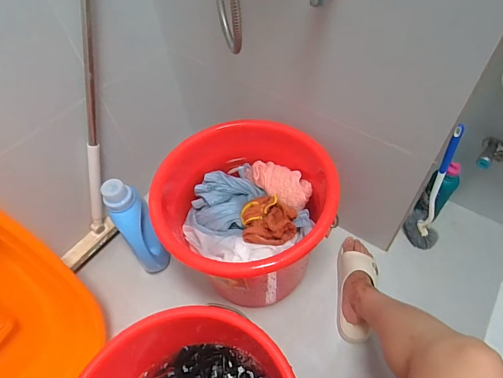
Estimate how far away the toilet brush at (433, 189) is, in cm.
80.5
